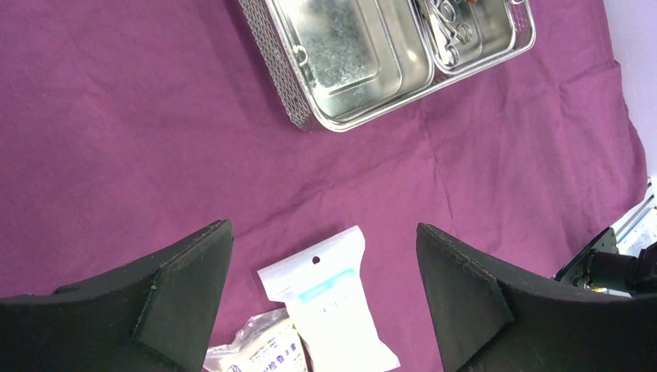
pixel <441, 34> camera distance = 0.428 m
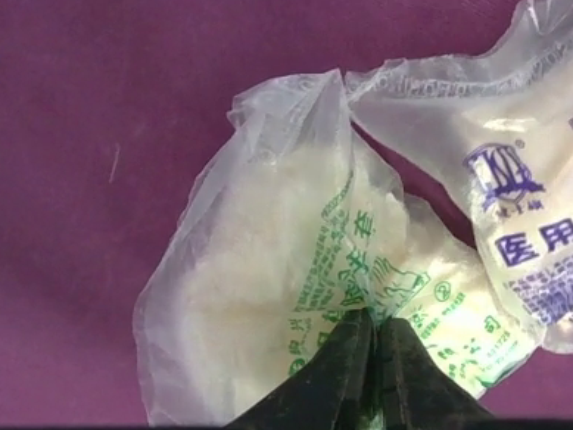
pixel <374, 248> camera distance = 0.142 m
